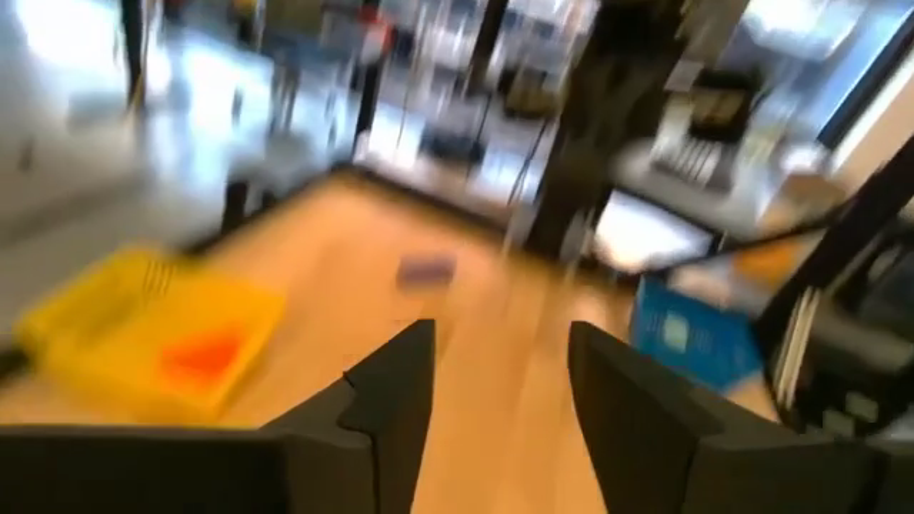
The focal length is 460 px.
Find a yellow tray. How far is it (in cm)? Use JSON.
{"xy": [147, 336], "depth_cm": 42.7}
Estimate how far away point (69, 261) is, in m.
1.619
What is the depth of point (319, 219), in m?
0.677
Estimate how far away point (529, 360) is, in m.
0.563
